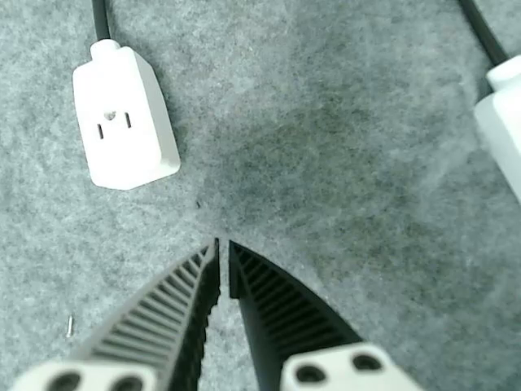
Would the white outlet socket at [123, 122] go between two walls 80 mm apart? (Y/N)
Y
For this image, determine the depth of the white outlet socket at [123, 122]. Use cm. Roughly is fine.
13 cm
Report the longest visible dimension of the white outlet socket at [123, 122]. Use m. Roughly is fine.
0.06 m
